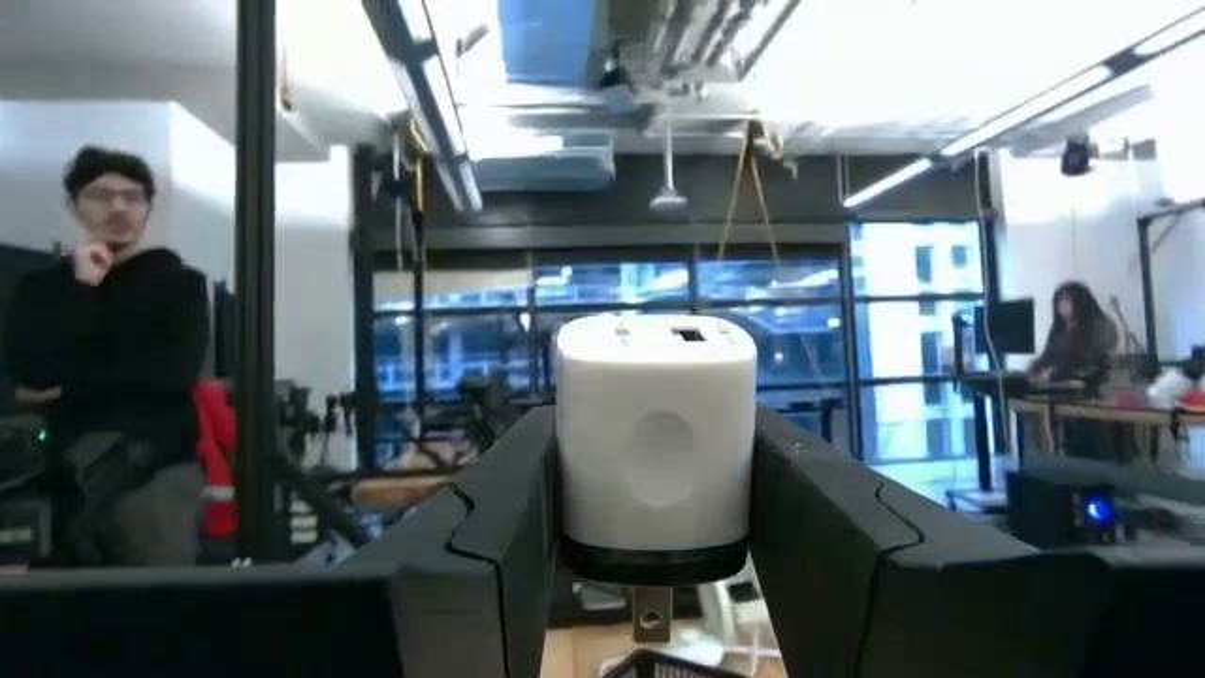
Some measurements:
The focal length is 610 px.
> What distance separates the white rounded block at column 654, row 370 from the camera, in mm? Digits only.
84
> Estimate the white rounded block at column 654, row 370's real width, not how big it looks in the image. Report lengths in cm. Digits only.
2.8
